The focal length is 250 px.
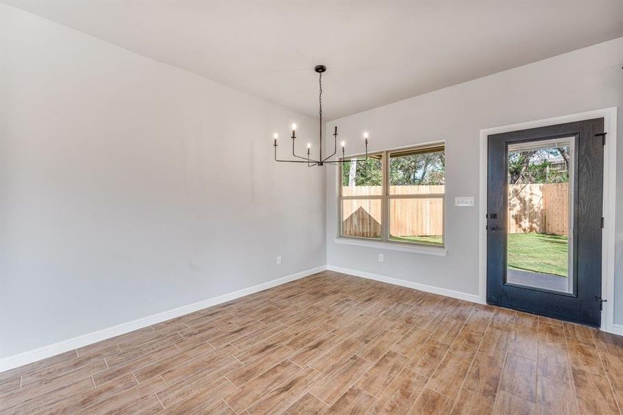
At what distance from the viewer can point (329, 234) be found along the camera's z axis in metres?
5.01

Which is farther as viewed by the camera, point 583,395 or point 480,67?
point 480,67

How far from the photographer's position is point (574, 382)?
6.20ft

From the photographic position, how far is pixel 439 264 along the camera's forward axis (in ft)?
12.0

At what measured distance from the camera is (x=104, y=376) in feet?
6.53

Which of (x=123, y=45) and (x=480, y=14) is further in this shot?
(x=123, y=45)

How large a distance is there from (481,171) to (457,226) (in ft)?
2.59

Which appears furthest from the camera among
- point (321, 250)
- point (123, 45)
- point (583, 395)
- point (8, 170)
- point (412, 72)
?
point (321, 250)

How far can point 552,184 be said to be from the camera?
2.89 metres

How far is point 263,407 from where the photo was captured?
66.2 inches

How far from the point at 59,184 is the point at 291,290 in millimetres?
2918

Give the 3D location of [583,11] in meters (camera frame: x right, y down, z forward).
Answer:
(2.29, -1.65, 2.15)

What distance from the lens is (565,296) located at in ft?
9.15

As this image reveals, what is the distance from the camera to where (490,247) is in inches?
128

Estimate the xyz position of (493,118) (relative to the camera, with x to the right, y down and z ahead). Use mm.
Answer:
(2300, -1122, 3215)

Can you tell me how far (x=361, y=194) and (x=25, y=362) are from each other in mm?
4470

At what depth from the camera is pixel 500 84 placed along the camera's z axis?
3.16 metres

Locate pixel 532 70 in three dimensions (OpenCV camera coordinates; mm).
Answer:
(2558, -1581, 2949)

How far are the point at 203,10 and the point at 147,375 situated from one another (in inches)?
118

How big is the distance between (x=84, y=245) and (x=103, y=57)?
1.84 metres

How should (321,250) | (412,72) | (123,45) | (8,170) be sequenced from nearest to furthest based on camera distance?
(8,170) → (123,45) → (412,72) → (321,250)

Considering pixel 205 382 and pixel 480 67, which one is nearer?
pixel 205 382

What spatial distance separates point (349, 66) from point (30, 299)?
382cm
